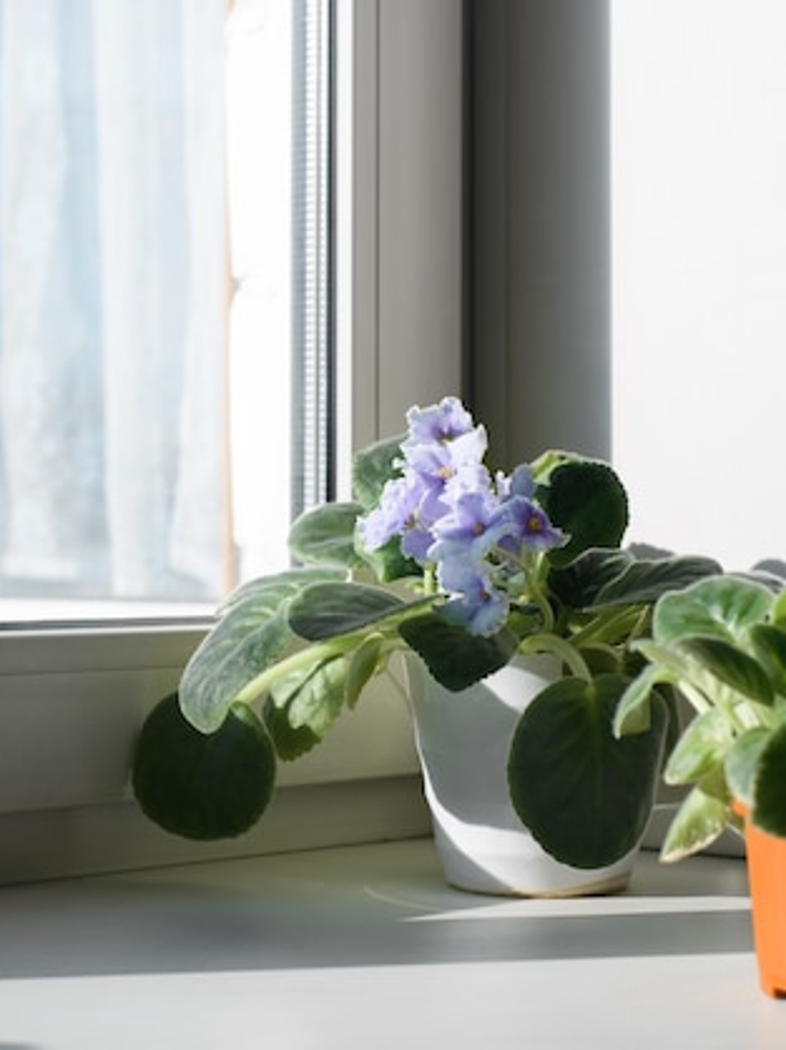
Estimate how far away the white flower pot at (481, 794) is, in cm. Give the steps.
Edge pixels: (520, 658), (520, 896)
Real span ≈ 13.2 cm
Span in the image = 896 - 658 = 238 px
Focal length ≈ 1980 px
Distance from the camera = focal length * real span / span in the image = 1980 * 13.2 / 238 = 109.8 cm
